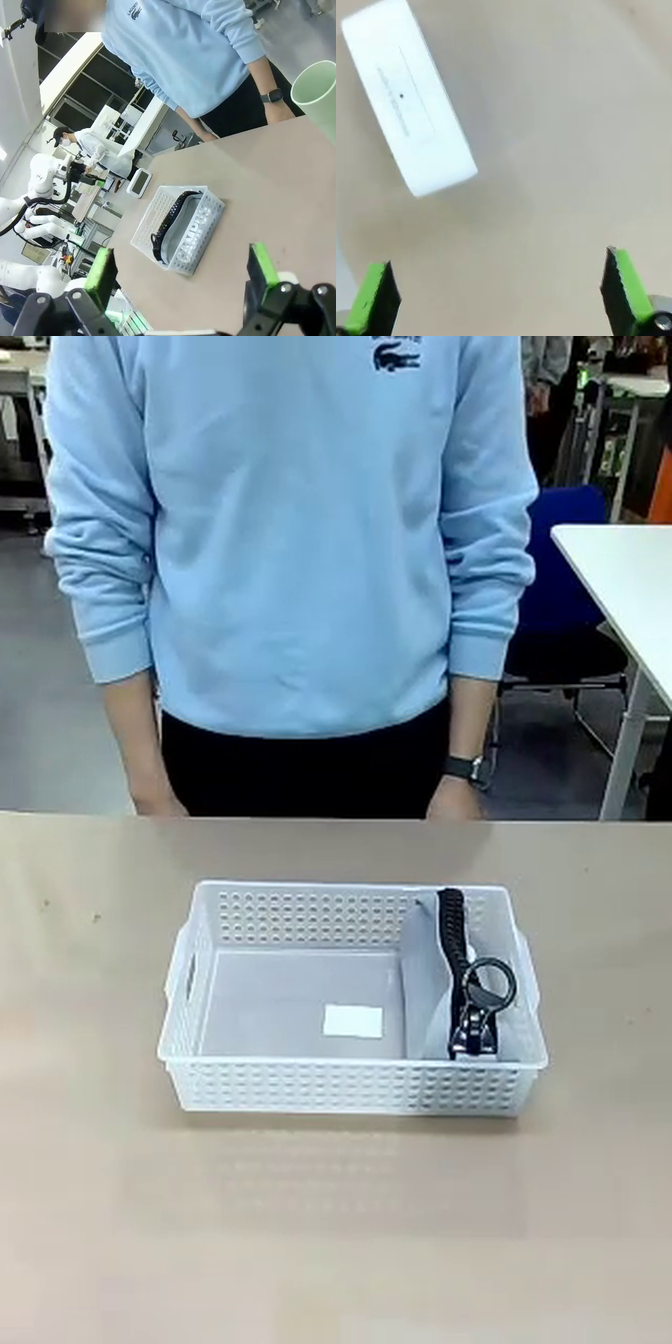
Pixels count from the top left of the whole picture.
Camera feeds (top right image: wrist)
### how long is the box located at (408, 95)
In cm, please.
13.4cm

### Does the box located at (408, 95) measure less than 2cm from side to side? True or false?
false

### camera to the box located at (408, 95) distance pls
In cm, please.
24.2cm

